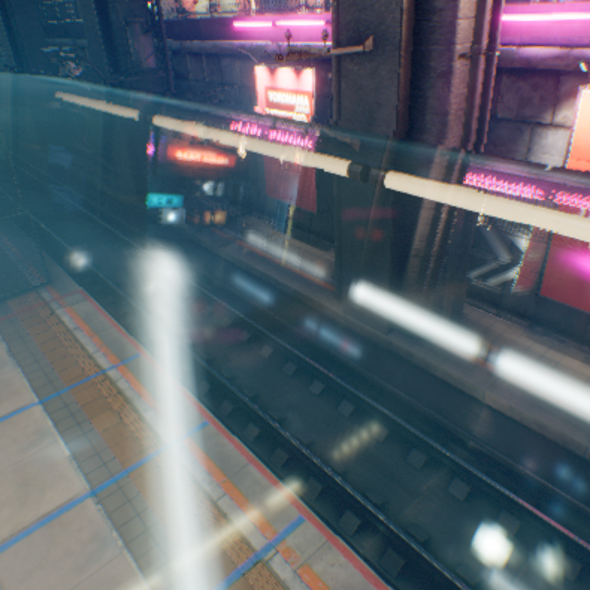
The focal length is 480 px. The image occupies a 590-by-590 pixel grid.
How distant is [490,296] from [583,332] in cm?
225

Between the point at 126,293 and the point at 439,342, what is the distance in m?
10.6

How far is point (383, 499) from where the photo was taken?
370 inches

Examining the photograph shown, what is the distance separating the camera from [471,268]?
1245 cm

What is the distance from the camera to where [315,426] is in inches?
439

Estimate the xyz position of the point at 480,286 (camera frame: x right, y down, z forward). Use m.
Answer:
(4.85, -0.27, 12.46)

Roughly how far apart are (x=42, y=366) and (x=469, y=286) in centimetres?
1090

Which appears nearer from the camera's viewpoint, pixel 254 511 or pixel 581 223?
pixel 581 223

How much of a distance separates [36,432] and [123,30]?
577 inches

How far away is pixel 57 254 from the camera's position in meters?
19.6

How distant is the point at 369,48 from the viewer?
8.88 metres

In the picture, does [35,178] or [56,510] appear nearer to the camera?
[56,510]

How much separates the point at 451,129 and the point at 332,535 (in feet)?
24.8

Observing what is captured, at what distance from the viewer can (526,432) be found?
32.0ft

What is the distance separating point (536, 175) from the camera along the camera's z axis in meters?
1.71

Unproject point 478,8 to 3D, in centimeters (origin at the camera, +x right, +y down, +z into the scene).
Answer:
(316, -495, 788)

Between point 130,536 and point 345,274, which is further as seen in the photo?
point 345,274

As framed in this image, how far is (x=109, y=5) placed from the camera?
16917 mm

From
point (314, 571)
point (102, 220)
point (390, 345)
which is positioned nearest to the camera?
point (314, 571)

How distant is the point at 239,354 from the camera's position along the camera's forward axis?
13533 millimetres

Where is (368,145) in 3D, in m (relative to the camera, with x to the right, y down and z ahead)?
(0.35, -0.72, 2.24)

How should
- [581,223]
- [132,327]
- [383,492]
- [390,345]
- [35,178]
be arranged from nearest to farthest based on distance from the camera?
1. [581,223]
2. [383,492]
3. [390,345]
4. [132,327]
5. [35,178]

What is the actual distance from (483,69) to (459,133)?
1.23 meters
